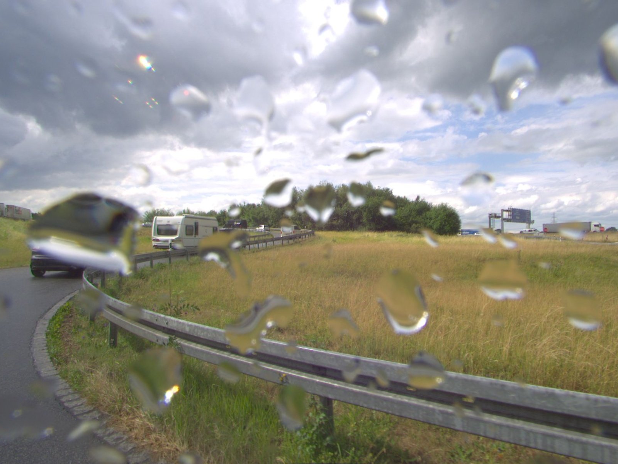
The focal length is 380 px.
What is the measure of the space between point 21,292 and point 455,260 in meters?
21.3

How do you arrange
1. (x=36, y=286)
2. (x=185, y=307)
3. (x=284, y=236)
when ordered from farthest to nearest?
1. (x=284, y=236)
2. (x=36, y=286)
3. (x=185, y=307)

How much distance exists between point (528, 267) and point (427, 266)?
5719 mm

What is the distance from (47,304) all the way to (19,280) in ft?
18.7

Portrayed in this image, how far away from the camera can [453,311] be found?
9061mm

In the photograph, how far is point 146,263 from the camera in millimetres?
16952

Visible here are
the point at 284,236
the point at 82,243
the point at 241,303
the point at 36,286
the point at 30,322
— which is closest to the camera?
the point at 30,322

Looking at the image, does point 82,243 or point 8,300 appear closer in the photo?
point 8,300

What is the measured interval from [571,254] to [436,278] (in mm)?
13829

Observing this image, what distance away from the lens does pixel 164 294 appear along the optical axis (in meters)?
10.4

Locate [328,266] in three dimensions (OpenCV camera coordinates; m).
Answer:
(1.06, 1.78, 20.17)

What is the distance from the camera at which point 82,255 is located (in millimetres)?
14222

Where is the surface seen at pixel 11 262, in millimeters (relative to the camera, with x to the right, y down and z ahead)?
(-15147, 1484, 19947)

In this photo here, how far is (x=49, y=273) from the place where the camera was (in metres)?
14.4

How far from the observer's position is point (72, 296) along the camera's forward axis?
9.98 m

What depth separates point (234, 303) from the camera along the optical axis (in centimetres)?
923

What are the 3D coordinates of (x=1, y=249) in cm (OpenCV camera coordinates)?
(-2006, 111, 2559)

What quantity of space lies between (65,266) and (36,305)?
5446 millimetres

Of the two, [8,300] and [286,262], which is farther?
[286,262]

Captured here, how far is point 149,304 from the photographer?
9165 millimetres

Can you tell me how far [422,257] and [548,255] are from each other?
8963mm

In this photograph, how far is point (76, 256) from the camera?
1404 cm

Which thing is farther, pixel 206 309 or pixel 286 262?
pixel 286 262
